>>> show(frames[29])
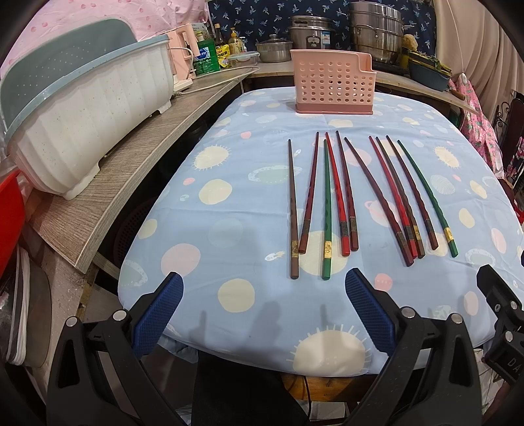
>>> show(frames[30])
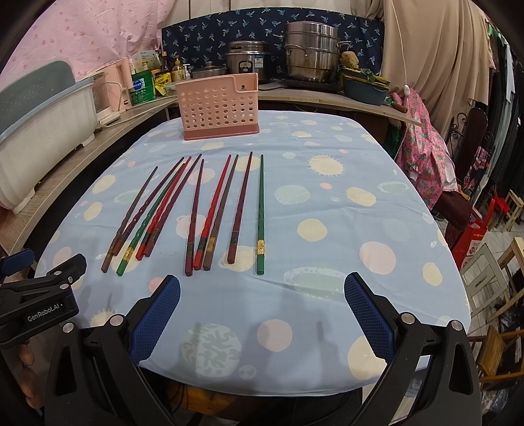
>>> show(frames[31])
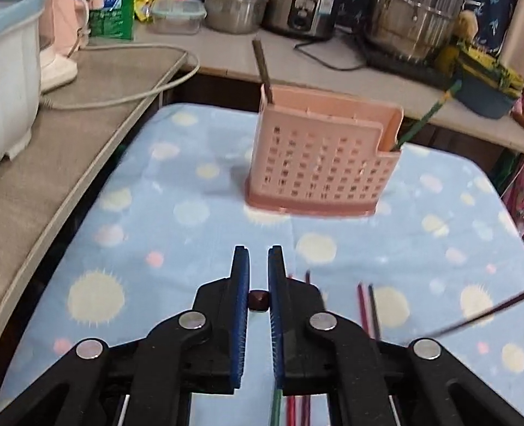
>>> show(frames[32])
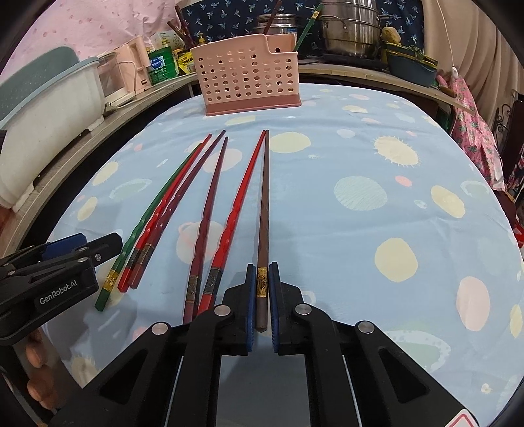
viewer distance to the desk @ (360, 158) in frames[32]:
0.197 meters
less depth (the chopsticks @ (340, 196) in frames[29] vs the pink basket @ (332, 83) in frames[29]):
The chopsticks
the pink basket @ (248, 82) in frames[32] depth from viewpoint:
0.294 meters
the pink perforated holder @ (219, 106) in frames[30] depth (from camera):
0.396 meters
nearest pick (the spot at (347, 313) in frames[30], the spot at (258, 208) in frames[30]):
The spot at (347, 313) in frames[30]
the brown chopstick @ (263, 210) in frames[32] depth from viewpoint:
0.163 meters
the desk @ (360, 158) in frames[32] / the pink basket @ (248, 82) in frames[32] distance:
0.237 meters
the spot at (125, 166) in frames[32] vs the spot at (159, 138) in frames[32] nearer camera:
The spot at (125, 166) in frames[32]
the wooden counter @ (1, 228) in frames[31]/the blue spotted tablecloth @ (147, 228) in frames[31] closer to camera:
The wooden counter
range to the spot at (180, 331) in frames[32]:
0.065 meters
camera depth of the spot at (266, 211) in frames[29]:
0.237 meters
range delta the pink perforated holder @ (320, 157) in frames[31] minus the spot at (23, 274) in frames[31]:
0.140 meters
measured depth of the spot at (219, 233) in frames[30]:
0.235 meters
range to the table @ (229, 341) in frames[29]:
0.150 meters
